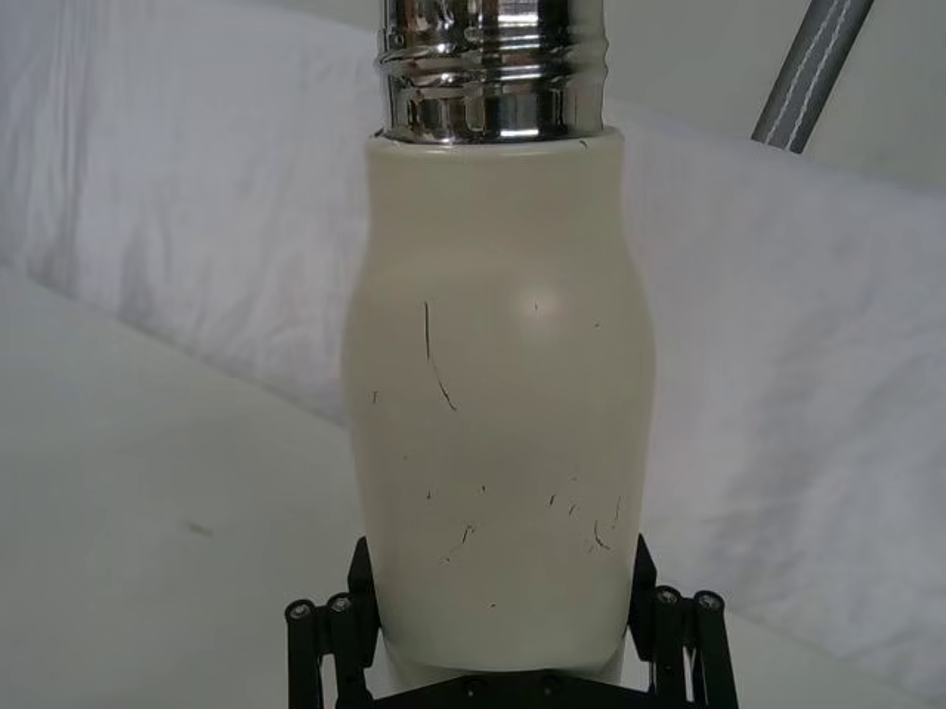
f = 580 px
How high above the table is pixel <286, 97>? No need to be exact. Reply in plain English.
Pixel <286, 97> is 238 millimeters above the table.

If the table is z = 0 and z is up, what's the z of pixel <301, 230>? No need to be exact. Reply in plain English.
Relative to the table, the height of pixel <301, 230> is 134 millimeters.

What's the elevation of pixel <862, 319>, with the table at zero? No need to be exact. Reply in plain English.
Measured up from the table, pixel <862, 319> is at 222 millimeters.

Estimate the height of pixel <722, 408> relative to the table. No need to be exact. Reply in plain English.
Relative to the table, the height of pixel <722, 408> is 123 millimeters.

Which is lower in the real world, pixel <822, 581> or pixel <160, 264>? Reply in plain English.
The one that's lower is pixel <822, 581>.

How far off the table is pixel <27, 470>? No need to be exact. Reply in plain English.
Measured up from the table, pixel <27, 470> is at 0 millimeters.

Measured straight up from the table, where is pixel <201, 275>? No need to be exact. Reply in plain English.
Measured up from the table, pixel <201, 275> is at 53 millimeters.

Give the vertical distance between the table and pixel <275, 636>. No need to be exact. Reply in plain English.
Pixel <275, 636> is 0 millimeters above the table.

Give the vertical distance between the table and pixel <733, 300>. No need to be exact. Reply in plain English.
Relative to the table, the height of pixel <733, 300> is 204 millimeters.

